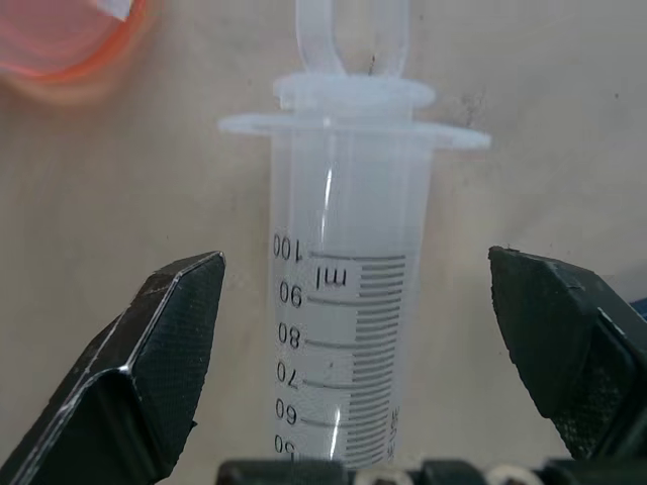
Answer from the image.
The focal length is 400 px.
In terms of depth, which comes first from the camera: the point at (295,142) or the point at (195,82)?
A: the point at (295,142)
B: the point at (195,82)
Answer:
A
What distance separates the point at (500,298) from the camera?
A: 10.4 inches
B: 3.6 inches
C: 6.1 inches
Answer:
B
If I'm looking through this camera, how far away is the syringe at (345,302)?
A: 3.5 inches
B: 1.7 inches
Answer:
A
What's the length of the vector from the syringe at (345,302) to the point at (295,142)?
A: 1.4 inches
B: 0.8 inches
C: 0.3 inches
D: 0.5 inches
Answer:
A
